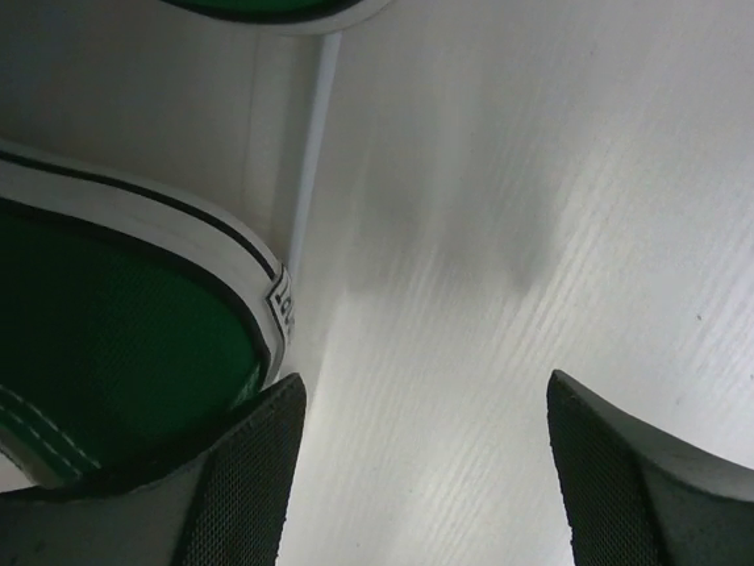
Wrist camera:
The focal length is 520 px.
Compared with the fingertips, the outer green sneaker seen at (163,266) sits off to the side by 6.0 centimeters left.
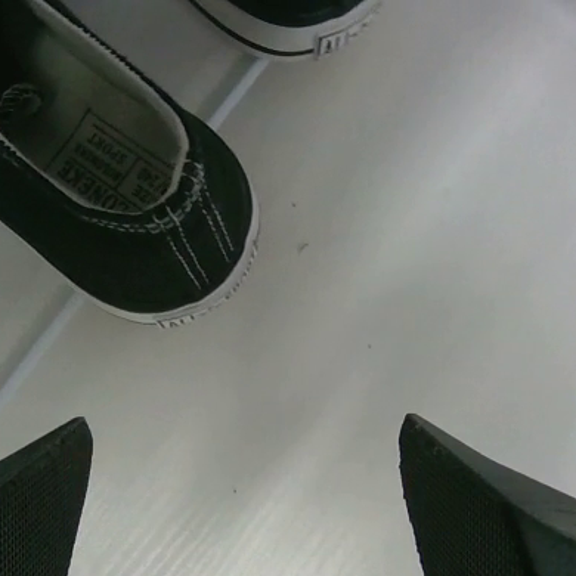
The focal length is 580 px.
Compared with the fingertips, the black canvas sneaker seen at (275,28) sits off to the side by 1.1 centimeters right.
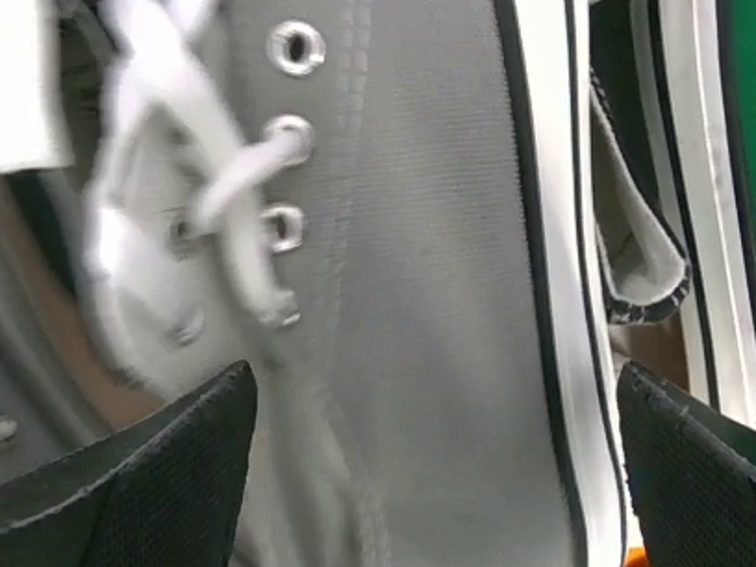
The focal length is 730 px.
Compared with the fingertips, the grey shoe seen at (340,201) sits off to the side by 1.6 centimeters left.
